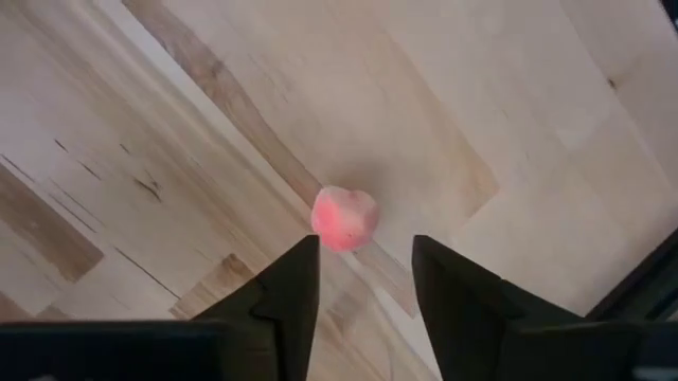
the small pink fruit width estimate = 3 centimeters
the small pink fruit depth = 15 centimeters
